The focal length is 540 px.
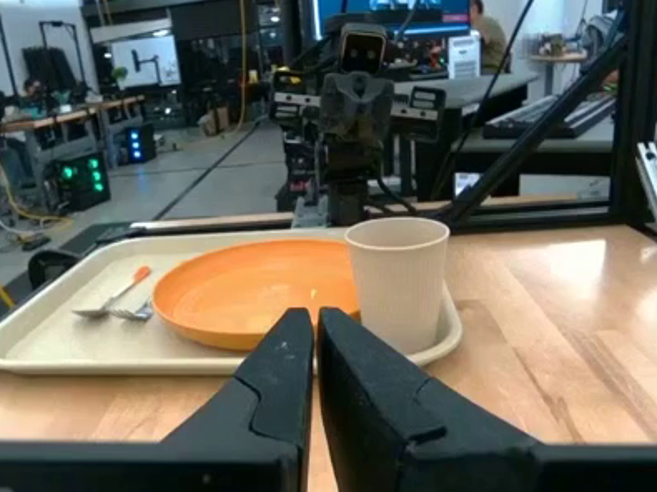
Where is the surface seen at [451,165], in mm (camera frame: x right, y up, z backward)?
(220, 147, -1016)

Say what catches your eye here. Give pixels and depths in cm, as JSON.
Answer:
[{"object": "tray", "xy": [42, 331], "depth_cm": 54.8}]

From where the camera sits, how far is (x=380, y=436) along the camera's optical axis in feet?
0.226

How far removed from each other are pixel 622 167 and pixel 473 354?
0.410m

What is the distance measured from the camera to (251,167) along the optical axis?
200.50 inches

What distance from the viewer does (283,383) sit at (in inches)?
2.87

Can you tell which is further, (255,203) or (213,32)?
(213,32)

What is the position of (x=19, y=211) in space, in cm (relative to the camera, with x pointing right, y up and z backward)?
(-260.9, 28.8, -424.5)

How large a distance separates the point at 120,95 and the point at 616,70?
553.7 cm

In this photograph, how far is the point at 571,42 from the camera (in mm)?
4738

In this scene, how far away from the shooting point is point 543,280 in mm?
596

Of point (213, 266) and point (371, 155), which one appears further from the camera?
point (371, 155)

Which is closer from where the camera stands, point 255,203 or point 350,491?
point 350,491

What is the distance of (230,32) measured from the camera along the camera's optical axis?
5550 millimetres

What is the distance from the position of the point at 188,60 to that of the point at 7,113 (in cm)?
196.3

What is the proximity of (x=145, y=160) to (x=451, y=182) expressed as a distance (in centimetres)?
539.8

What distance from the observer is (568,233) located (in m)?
0.727

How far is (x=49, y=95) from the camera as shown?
4684 millimetres
